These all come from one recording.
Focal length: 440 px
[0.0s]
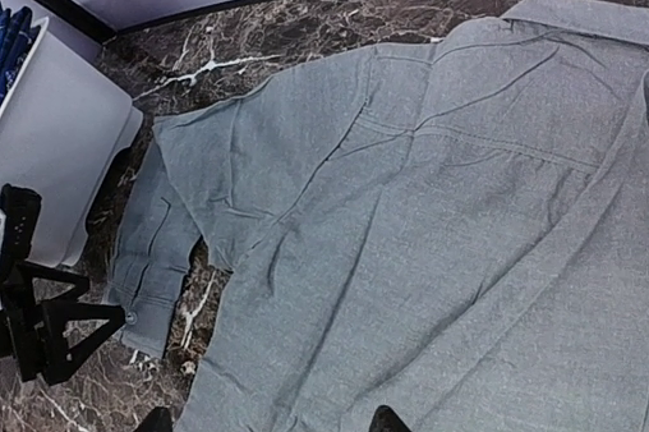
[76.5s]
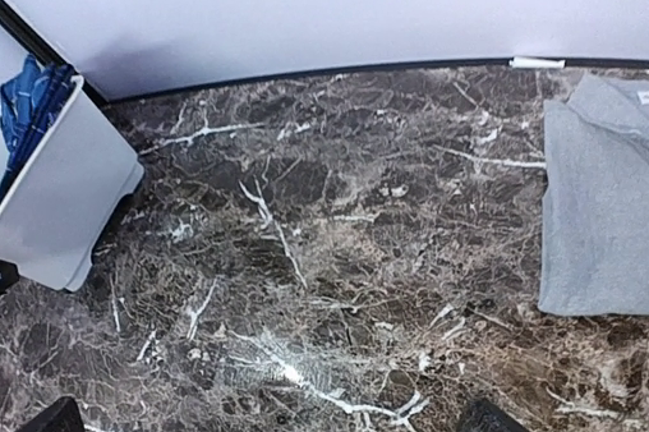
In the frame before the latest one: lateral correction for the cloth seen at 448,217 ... right
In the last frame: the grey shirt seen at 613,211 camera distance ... 26 centimeters
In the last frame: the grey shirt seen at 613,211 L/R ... right
